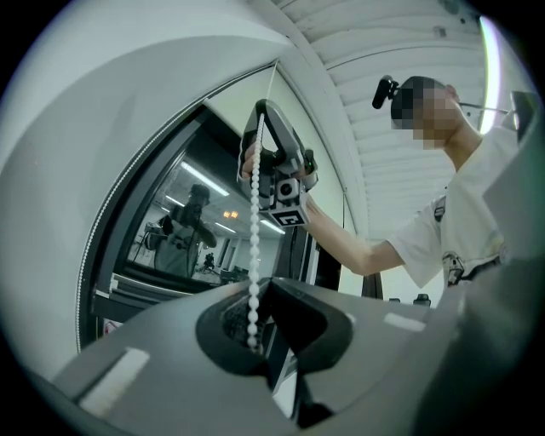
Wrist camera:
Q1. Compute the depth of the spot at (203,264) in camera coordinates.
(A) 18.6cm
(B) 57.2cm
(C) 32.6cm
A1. (C)

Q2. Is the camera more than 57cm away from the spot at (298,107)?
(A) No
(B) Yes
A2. (B)

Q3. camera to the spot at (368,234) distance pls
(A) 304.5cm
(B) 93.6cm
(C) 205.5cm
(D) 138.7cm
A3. (A)

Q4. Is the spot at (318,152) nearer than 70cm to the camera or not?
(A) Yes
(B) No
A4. (B)

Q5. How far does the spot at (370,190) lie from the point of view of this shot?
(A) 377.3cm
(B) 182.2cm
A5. (B)

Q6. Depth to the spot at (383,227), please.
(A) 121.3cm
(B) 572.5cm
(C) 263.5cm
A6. (C)

